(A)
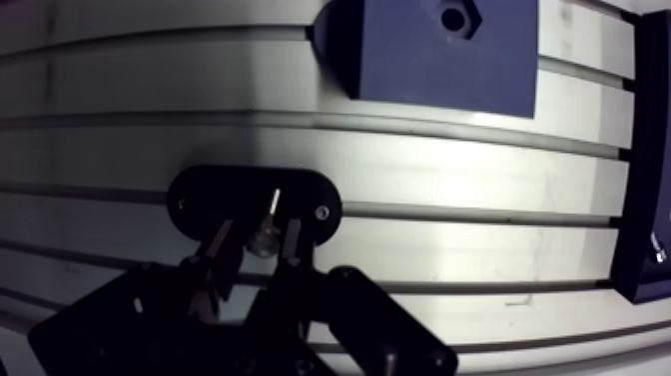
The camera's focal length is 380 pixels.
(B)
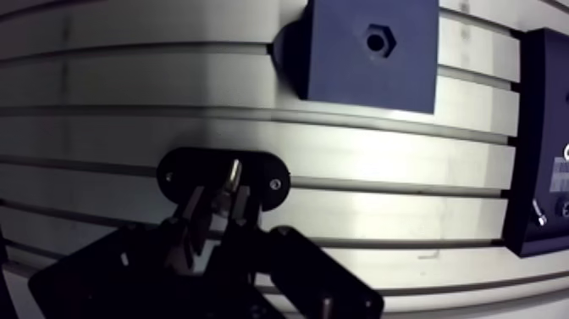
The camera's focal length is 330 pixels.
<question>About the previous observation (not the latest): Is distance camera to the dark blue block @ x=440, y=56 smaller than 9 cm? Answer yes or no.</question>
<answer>No.</answer>
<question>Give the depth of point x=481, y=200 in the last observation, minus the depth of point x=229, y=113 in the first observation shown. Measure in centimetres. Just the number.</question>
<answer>3.6</answer>
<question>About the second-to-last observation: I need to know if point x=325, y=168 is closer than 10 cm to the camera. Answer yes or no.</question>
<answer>No.</answer>
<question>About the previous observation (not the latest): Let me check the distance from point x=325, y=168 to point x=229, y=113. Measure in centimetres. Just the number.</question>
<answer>6.6</answer>
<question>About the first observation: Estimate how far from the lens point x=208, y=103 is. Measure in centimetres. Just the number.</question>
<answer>20.9</answer>
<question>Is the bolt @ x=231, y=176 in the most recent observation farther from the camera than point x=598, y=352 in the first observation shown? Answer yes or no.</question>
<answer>No.</answer>
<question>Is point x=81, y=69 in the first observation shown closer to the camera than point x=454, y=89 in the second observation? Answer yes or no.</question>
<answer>Yes.</answer>
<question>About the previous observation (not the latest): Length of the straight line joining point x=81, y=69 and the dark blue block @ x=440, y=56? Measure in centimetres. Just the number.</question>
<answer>21.9</answer>
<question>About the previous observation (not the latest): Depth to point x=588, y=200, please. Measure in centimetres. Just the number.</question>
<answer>22.0</answer>
